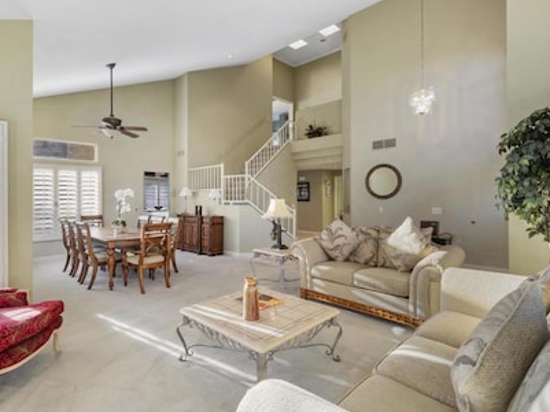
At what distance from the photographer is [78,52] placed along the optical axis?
4.57 m

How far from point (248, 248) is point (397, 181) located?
336 cm

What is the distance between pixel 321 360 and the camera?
282 cm

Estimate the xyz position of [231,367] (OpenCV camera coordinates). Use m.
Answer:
(-0.36, 1.25, 2.68)

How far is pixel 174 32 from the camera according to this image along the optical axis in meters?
4.82

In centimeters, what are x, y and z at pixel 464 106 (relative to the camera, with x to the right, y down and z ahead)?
(321, -175, 604)

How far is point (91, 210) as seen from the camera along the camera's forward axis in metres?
7.40

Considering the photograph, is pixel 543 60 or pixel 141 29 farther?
pixel 141 29

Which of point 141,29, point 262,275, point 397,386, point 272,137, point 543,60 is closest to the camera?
point 397,386

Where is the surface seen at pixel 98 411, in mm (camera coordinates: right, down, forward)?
(-1111, 1271, 2083)

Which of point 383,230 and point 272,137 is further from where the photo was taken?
point 272,137

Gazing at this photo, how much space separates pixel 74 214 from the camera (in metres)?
7.16

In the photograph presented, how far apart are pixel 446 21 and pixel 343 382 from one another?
6299 millimetres

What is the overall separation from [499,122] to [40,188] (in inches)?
338

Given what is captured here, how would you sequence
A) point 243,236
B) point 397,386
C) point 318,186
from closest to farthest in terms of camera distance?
1. point 397,386
2. point 243,236
3. point 318,186

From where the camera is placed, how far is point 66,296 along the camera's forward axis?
14.0 feet

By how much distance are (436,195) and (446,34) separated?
9.35 feet

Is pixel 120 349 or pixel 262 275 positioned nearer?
pixel 120 349

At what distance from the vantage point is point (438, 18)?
6160mm

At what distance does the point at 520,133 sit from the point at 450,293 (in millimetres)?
1722

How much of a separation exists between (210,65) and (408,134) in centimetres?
463

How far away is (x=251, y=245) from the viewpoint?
7.58 metres

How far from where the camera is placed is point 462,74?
6.02 m
